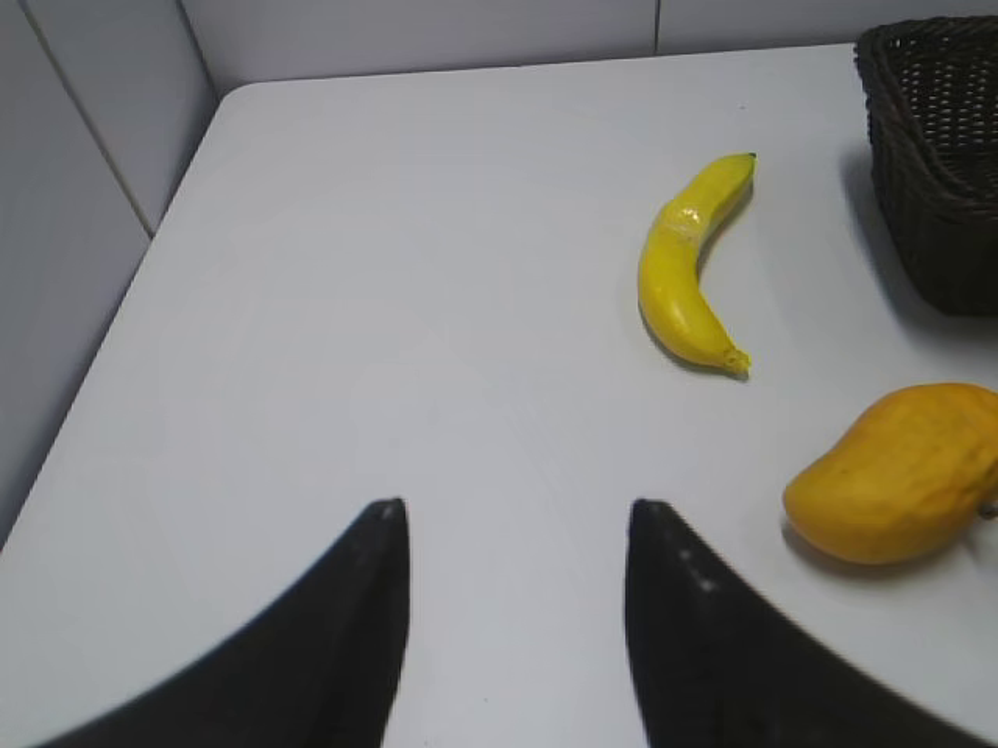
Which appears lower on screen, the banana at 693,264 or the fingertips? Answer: The fingertips are lower in the image.
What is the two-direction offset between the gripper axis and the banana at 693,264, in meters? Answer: It's 0.117 m to the right and 0.048 m down.
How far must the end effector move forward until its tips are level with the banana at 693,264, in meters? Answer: Approximately 0.372 m.
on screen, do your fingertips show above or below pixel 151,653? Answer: The fingertips appear above pixel 151,653 in the frame.
